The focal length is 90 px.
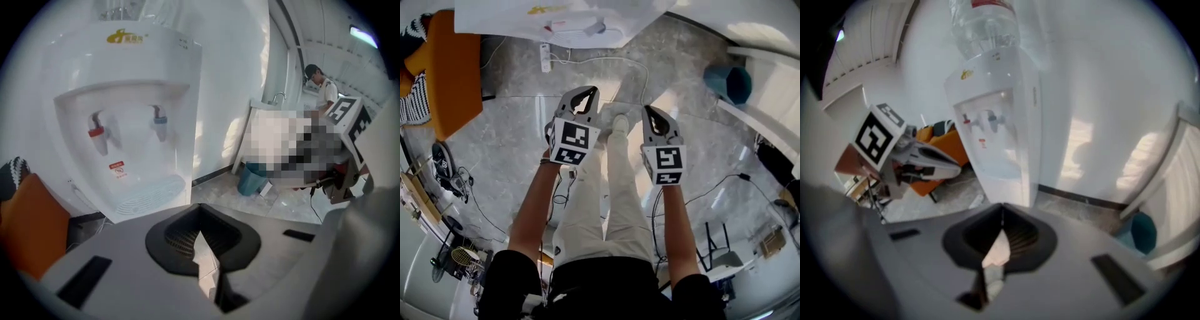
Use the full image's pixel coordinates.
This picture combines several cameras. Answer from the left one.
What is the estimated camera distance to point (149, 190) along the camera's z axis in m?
0.268

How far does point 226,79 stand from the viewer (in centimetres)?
48.0

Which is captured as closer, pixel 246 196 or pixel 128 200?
pixel 128 200

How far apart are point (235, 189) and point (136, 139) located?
938mm

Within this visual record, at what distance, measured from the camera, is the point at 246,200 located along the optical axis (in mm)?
779

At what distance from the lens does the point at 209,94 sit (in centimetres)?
48.6

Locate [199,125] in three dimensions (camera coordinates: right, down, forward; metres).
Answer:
(0.001, -0.205, 0.570)

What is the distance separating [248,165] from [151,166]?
2.708 ft

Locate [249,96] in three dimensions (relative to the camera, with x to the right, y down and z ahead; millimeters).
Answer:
(433, -531, 670)

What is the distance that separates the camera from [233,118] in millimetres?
700

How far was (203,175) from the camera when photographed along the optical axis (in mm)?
869

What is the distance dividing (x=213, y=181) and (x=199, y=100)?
29.96 inches

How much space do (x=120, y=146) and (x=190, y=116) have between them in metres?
0.174

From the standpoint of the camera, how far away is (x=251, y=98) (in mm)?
694

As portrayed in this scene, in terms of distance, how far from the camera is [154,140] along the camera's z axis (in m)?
0.212

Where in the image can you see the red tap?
(99, 133)

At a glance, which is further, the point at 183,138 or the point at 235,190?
the point at 235,190

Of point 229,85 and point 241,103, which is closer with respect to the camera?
point 229,85
